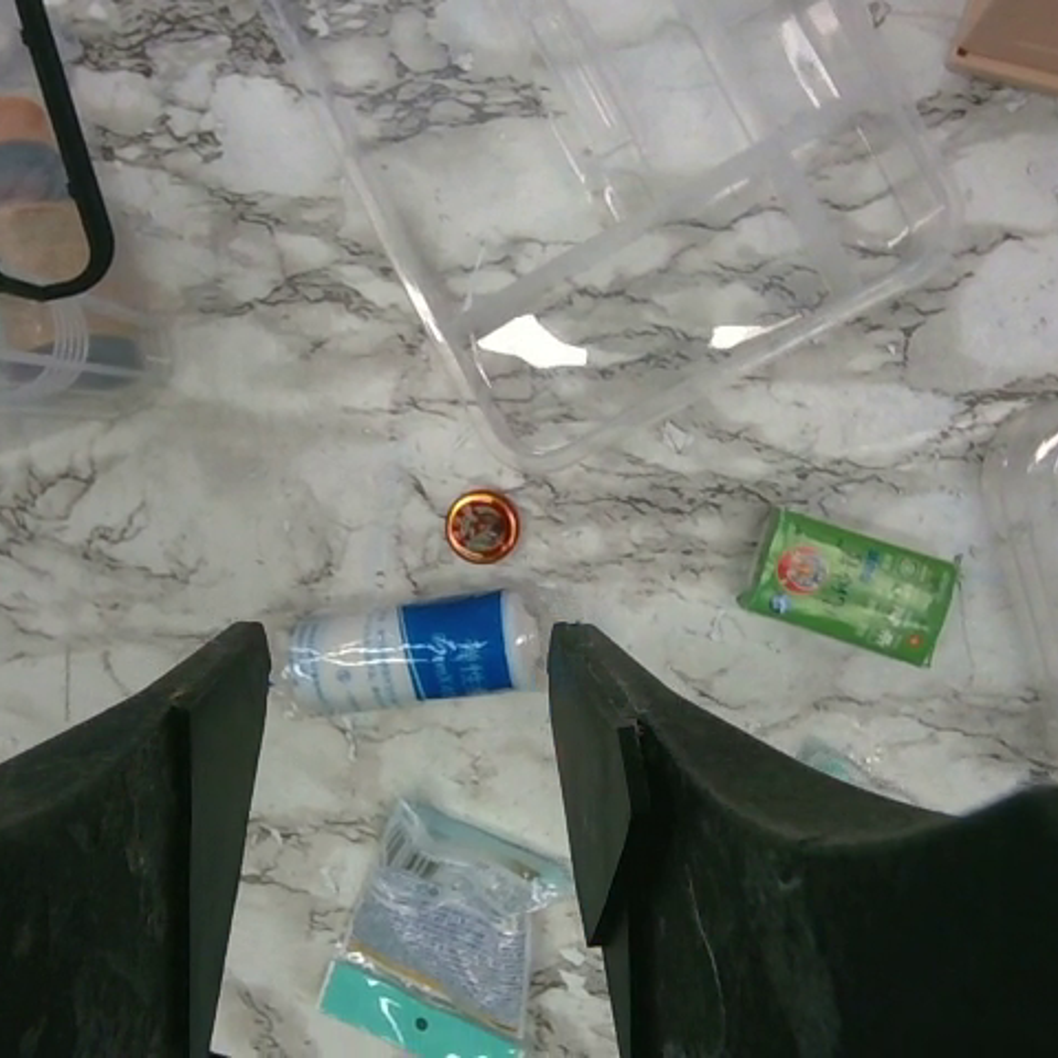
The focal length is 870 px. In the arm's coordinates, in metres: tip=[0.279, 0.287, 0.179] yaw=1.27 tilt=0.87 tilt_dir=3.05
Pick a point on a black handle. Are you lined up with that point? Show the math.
Black handle: at (38, 38)
Where the gripper would land if lowered vertically: (529, 569)
Gap right in the picture ~ -0.135 m
Gap up in the picture ~ 0.162 m
Picture right, in the arm's axes = (cos(yaw), sin(yaw)) = (cos(1.27), sin(1.27)) = (0.296, 0.955)
Picture up, in the arm's axes = (-sin(yaw), cos(yaw)) = (-0.955, 0.296)
Move = gap right * picture right + gap up * picture up = -0.135 * (0.296, 0.955) + 0.162 * (-0.955, 0.296) = (-0.195, -0.081) m
Goal = tip + move = (0.279, 0.287) + (-0.195, -0.081) = (0.084, 0.206) m
Distance to move = sqrt((-0.195)**2 + (-0.081)**2) = 0.211 m
Lined up (within 0.02 m)? 0.211 >= 0.02, so no
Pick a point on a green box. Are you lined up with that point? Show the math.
Green box: at (847, 585)
Where the gripper would land if lowered vertically: (529, 569)
Gap right in the picture ~ 0.100 m
Gap up in the picture ~ -0.001 m
Picture right, in the arm's axes = (cos(yaw), sin(yaw)) = (cos(1.27), sin(1.27)) = (0.296, 0.955)
Picture up, in the arm's axes = (-sin(yaw), cos(yaw)) = (-0.955, 0.296)
Move = gap right * picture right + gap up * picture up = 0.100 * (0.296, 0.955) + (-0.001) * (-0.955, 0.296) = (0.031, 0.095) m
Goal = tip + move = (0.279, 0.287) + (0.031, 0.095) = (0.310, 0.382) m
Distance to move = sqrt(0.031**2 + 0.095**2) = 0.100 m
Lined up (within 0.02 m)? 0.100 >= 0.02, so no
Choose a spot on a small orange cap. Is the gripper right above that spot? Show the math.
Small orange cap: at (5, 120)
Where the gripper would land if lowered vertically: (529, 569)
Gap right in the picture ~ -0.174 m
Gap up in the picture ~ 0.156 m
Picture right, in the arm's axes = (cos(yaw), sin(yaw)) = (cos(1.27), sin(1.27)) = (0.296, 0.955)
Picture up, in the arm's axes = (-sin(yaw), cos(yaw)) = (-0.955, 0.296)
Move = gap right * picture right + gap up * picture up = -0.174 * (0.296, 0.955) + 0.156 * (-0.955, 0.296) = (-0.200, -0.120) m
Goal = tip + move = (0.279, 0.287) + (-0.200, -0.120) = (0.079, 0.167) m
Distance to move = sqrt((-0.200)**2 + (-0.120)**2) = 0.233 m
Lined up (within 0.02 m)? 0.233 >= 0.02, so no
